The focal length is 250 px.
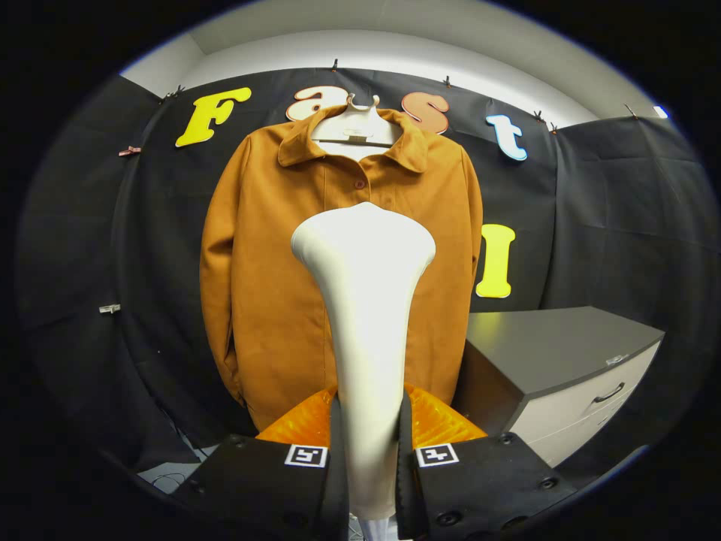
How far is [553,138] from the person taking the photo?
2.593 ft

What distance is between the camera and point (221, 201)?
1.033ft

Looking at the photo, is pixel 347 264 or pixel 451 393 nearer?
pixel 347 264

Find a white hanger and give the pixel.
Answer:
(357,124)

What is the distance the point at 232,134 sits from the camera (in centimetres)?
63.2

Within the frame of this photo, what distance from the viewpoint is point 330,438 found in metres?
0.077

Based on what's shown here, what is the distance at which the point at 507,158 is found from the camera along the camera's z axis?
30.15 inches

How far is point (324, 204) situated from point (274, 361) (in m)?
0.264

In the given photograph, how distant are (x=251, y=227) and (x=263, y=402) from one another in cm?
30.5

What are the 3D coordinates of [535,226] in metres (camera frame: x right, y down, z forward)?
(0.722, -0.221, 0.823)

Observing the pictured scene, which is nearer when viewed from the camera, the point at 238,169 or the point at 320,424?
the point at 320,424

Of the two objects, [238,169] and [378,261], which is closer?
[378,261]

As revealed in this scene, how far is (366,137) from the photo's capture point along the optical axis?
33.8 centimetres

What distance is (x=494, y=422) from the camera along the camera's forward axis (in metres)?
0.209

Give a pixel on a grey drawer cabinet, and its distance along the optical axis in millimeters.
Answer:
(563, 368), 205 millimeters

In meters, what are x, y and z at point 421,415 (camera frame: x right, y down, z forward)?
(0.028, 0.078, 0.094)

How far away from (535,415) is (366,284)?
27.7cm

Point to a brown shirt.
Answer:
[262,285]

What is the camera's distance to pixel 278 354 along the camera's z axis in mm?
317

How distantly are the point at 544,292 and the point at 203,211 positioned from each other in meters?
1.388
